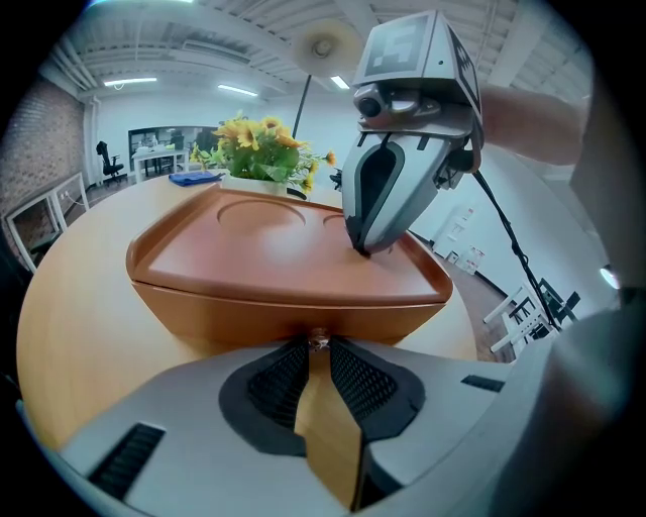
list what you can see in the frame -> brown box, flowers, two grippers, round table, blue cloth, chairs, desk, ceiling lights, brick wall
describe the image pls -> A wrist-camera view of a gripper facing a brown box on a round wooden table, with a second handheld gripper touching the box's top and flowers behind it in a bright white office.
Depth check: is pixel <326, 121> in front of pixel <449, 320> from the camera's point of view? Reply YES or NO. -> NO
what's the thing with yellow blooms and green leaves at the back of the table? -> potted sunflowers
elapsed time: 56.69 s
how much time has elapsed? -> 56.69 s have elapsed.
